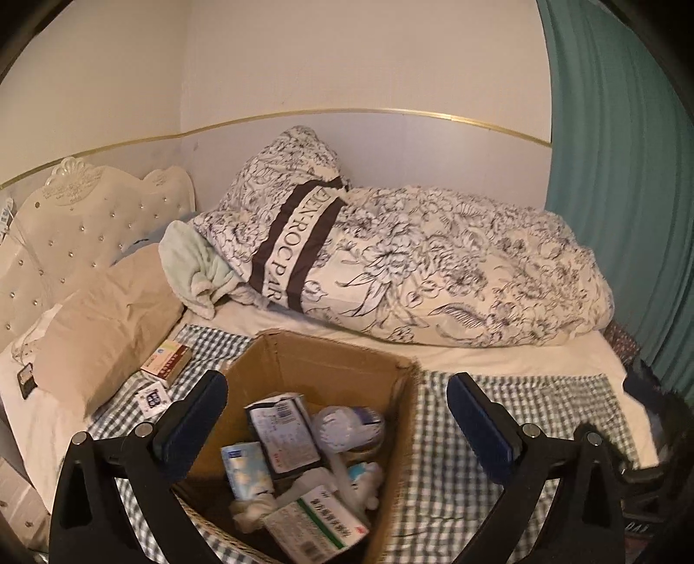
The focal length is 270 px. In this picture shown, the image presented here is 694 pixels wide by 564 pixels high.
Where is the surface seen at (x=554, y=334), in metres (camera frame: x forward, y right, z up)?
(0.499, 0.546, -0.091)

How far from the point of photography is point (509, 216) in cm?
68.3

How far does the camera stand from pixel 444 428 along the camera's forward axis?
382 mm

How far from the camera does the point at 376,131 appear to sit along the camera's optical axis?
3.371ft

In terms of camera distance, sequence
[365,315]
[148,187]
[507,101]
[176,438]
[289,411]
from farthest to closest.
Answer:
[148,187] > [507,101] > [365,315] > [289,411] > [176,438]

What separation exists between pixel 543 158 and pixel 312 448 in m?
1.398

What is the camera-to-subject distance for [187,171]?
54.57 inches

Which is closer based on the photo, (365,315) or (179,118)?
(365,315)

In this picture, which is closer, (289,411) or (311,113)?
(289,411)

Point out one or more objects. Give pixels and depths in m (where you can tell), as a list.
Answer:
- beige pillow (100, 330)
- small sachet (152, 397): 0.397 m
- open cardboard box (321, 360): 0.374 m
- tufted headboard (74, 226)
- floral duvet (434, 278): 0.534 m
- teal curtain (629, 195)

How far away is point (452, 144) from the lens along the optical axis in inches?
37.76

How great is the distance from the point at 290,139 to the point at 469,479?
106.3cm

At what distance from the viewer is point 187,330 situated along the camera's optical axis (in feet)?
1.918

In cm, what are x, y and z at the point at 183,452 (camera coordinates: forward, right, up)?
(6.6, -5.0, -5.1)

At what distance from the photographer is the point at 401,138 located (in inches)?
40.00

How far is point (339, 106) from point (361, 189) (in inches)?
20.05

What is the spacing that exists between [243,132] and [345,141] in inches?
22.51

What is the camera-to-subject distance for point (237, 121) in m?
1.155
